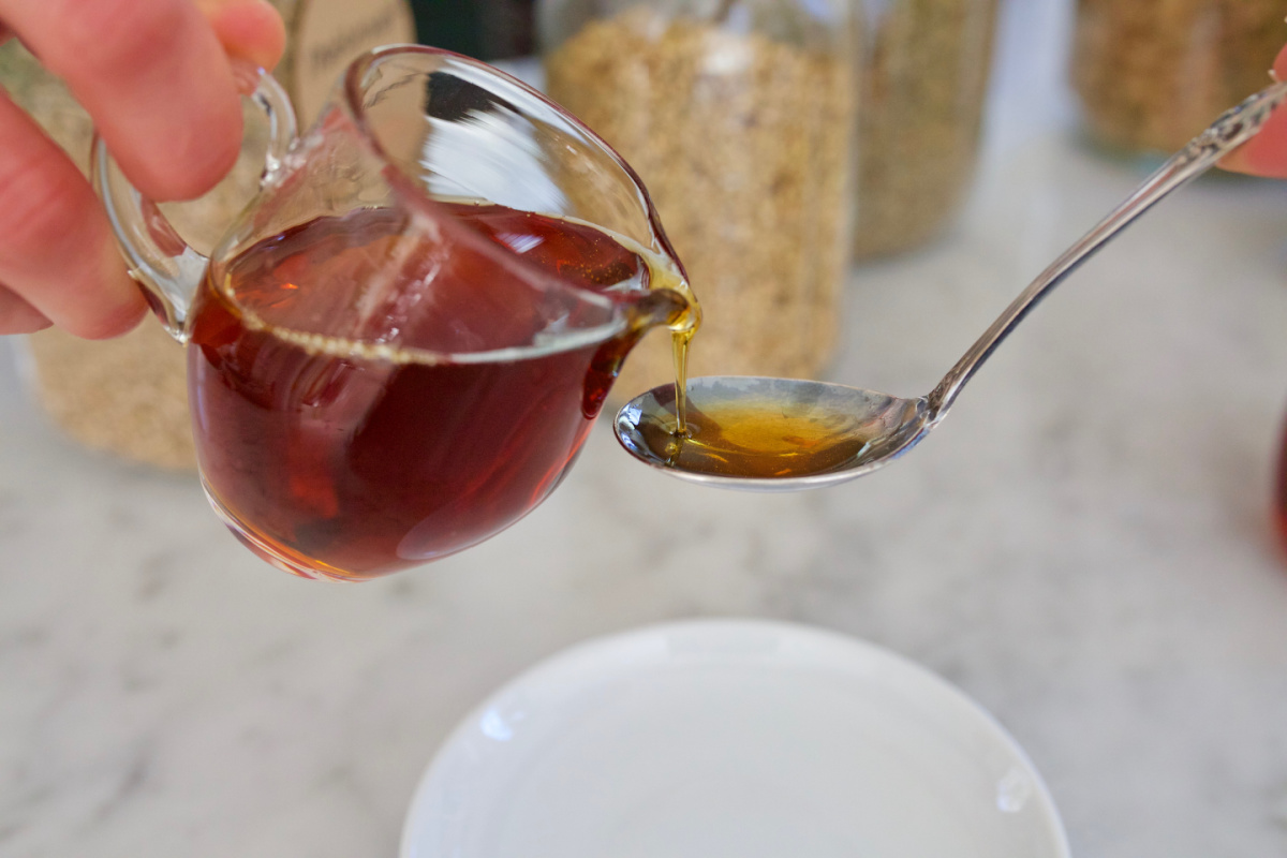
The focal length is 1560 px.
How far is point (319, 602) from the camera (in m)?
0.384
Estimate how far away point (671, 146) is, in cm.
40.0
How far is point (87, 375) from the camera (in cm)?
39.8
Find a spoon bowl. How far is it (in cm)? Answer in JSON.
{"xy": [781, 417], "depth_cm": 30.7}
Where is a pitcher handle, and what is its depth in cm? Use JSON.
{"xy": [156, 232], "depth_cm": 27.7}
